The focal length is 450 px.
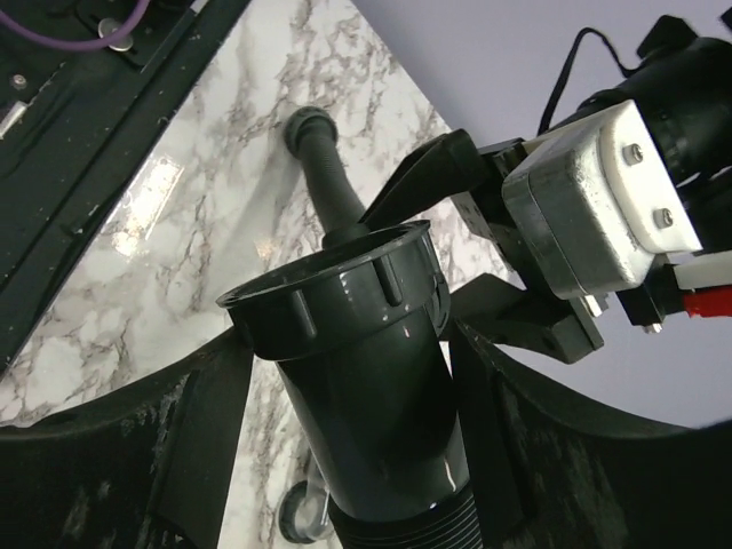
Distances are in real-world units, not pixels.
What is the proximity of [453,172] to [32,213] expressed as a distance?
14.72 inches

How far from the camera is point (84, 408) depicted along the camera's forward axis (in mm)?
82

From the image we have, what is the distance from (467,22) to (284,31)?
298 millimetres

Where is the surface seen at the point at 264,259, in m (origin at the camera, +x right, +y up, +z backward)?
(-0.124, 0.021, -0.533)

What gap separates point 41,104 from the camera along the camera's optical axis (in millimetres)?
384

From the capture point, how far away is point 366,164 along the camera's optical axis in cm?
67.8

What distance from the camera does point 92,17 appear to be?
41.2 centimetres

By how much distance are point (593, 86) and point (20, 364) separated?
0.841 metres

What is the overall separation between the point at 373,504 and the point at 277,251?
44.7 cm

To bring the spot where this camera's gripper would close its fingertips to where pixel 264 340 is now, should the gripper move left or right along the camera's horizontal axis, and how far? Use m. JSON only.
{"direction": "left", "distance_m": 0.021}

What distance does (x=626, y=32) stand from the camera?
0.642 metres

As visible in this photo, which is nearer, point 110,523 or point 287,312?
point 110,523

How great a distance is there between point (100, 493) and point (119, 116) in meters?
0.459

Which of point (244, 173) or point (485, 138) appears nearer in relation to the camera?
point (244, 173)

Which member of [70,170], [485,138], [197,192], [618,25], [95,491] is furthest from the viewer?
[485,138]

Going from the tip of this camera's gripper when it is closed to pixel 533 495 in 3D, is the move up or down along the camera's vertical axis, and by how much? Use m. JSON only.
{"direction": "down", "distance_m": 0.018}

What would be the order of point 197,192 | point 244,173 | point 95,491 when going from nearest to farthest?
1. point 95,491
2. point 197,192
3. point 244,173

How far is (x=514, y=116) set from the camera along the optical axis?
2.724 ft

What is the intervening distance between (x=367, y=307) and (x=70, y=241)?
0.385 meters

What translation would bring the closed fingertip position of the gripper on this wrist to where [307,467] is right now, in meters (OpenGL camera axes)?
(-0.070, -0.213, -0.399)

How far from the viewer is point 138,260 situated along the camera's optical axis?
0.430 meters

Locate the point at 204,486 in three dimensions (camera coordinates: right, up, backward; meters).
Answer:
(-0.039, -0.049, -0.105)

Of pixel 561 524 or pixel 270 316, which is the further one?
pixel 270 316

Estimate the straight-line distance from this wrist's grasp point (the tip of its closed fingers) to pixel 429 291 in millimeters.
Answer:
35

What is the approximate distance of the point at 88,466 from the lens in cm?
6.2

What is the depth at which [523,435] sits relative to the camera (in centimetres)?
8.2

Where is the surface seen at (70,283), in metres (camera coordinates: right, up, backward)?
(-0.260, -0.005, -0.387)
